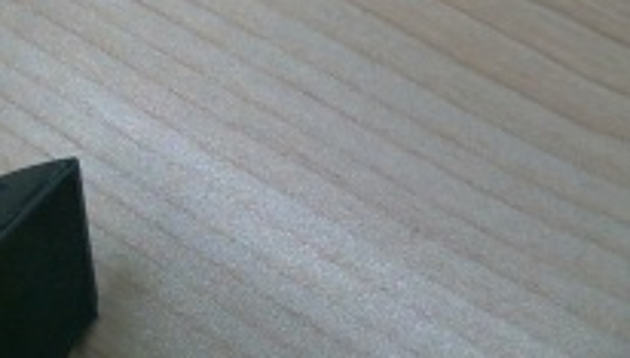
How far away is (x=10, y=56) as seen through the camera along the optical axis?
119 mm

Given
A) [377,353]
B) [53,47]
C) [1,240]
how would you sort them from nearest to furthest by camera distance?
1. [1,240]
2. [377,353]
3. [53,47]

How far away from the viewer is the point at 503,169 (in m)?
0.105

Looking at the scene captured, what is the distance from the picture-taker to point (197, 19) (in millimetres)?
119

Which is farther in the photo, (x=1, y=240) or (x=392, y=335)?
(x=392, y=335)

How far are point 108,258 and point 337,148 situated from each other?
0.128ft

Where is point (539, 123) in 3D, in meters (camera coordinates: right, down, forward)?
(0.037, -0.009, 0.107)

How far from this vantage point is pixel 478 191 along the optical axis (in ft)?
0.340

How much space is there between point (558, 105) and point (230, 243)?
0.190 ft

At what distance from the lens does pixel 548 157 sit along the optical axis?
0.345 feet

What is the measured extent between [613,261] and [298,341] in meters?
0.048

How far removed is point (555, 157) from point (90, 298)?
2.88 inches

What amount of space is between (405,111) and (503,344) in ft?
0.130

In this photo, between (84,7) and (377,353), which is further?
(84,7)

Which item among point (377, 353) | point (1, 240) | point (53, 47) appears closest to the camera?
point (1, 240)

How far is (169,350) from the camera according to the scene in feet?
0.321

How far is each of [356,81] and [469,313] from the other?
0.042 meters

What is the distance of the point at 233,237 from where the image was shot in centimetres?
10.4

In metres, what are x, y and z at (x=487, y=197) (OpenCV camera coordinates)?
(0.027, 0.003, 0.103)

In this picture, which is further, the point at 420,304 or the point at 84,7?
the point at 84,7

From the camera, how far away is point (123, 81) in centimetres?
11.6

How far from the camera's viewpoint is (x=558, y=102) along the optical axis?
0.356 ft

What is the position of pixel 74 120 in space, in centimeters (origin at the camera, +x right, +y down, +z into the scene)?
(-4.0, -1.0, 11.3)
